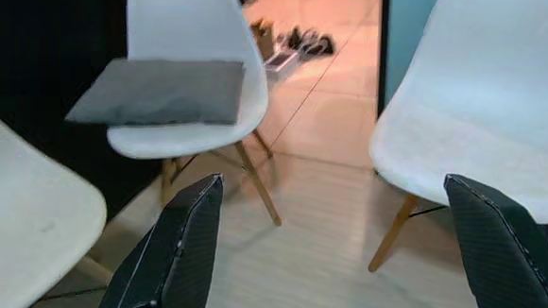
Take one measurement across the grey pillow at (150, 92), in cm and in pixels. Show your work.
Actual span ~ 37.0 cm
Edges: (86, 91), (240, 94)
Apparent span = sqrt((240 - 86)**2 + (94 - 91)**2) = 154 px
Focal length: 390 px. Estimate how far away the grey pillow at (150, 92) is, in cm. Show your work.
Distance from the camera = focal length * actual span / apparent span = 390 * 37.0 / 154 = 93.7 cm
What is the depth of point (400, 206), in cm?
120.1
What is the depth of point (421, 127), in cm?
85.3
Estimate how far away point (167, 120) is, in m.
0.93
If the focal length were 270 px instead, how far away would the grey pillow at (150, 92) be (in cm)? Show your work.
Distance from the camera = focal length * actual span / apparent span = 270 * 37.0 / 154 = 64.9 cm
